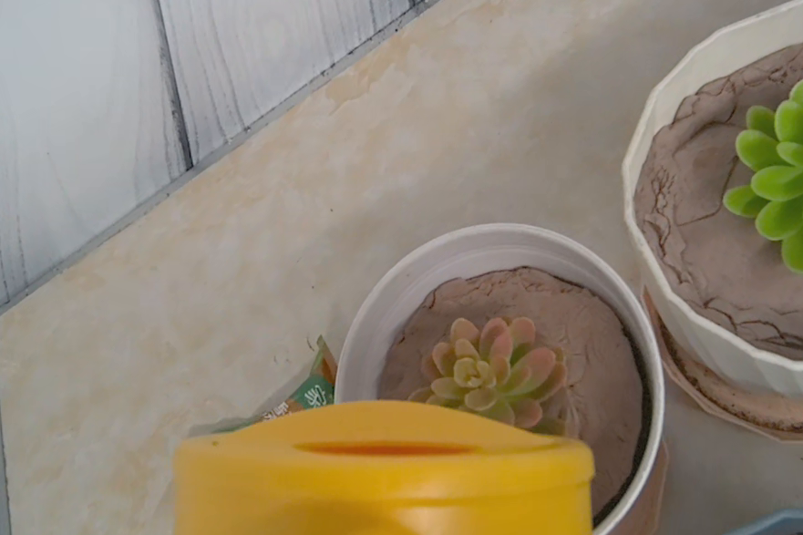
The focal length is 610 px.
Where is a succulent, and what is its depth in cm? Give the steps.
Position in the image: (496, 373)
Endpoints: (433, 350), (565, 384)
Size in the image = √((565 − 433)² + (384 − 350)²) = 136 px
True size ≈ 5.5 cm
Distance = focal length × true size / size in the image = 610 × 5.5 / 136 = 24.7 cm
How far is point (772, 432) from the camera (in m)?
0.283
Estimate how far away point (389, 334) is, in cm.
27.9
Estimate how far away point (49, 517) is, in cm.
46.1
